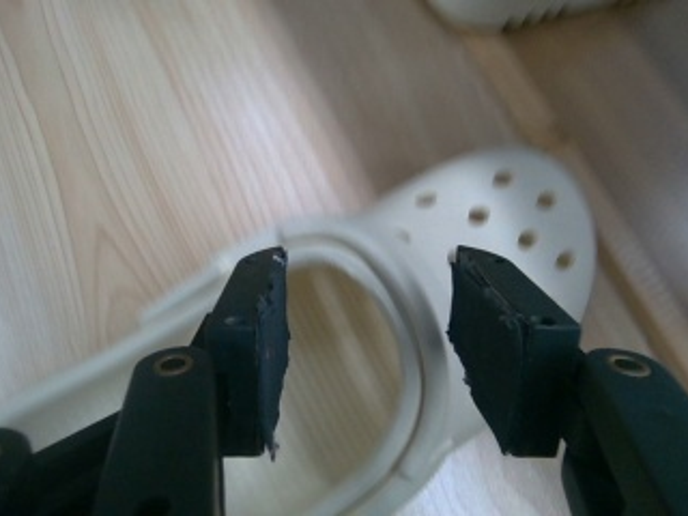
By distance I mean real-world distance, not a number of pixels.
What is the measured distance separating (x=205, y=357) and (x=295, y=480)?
147 millimetres

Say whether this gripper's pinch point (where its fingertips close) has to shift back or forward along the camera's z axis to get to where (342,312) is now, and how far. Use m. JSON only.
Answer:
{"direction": "forward", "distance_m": 0.108}

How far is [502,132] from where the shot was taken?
0.896ft

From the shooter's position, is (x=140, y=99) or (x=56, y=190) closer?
(x=56, y=190)

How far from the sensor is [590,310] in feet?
0.803

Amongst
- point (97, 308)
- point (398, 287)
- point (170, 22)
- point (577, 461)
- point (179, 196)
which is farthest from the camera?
point (170, 22)

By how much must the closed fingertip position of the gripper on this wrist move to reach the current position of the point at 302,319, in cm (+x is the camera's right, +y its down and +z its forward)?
(-2.5, 2.2, 10.3)

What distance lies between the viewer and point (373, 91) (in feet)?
0.868

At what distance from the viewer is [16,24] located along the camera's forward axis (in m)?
0.233

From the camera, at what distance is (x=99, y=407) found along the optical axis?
0.186m

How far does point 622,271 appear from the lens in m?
0.252

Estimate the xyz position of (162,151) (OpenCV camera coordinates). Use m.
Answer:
(-0.090, -0.052, 0.227)

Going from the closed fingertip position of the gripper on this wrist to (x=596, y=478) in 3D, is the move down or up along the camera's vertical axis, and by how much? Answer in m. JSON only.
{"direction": "down", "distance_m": 0.024}

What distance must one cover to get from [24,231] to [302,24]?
0.183 meters

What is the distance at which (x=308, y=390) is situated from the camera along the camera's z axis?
20.6 centimetres

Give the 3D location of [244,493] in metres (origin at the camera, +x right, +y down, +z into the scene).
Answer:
(-0.041, 0.095, 0.188)

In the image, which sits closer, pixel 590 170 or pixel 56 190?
pixel 56 190

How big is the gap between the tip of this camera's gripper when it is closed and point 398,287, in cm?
2.5

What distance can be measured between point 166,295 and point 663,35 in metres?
0.363

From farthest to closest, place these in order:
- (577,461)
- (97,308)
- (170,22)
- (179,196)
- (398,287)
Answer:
(170,22) → (179,196) → (97,308) → (398,287) → (577,461)

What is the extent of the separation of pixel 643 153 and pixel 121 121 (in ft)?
0.975

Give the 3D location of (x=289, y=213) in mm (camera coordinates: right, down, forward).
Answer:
(-27, -22, 230)

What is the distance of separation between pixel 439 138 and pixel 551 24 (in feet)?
0.413

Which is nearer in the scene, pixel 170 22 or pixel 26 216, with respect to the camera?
pixel 26 216

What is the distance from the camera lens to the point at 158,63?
24.3 centimetres

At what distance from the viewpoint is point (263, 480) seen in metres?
0.191

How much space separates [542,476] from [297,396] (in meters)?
0.118
